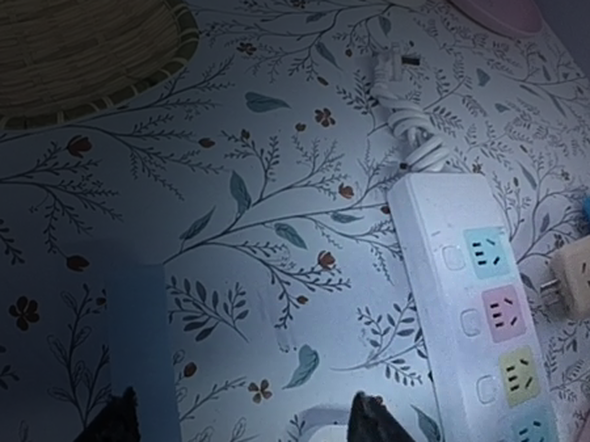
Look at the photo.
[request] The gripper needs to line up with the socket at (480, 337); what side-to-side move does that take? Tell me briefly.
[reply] Something like 141 mm right.
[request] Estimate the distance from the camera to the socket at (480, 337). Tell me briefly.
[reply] Depth: 231 mm.
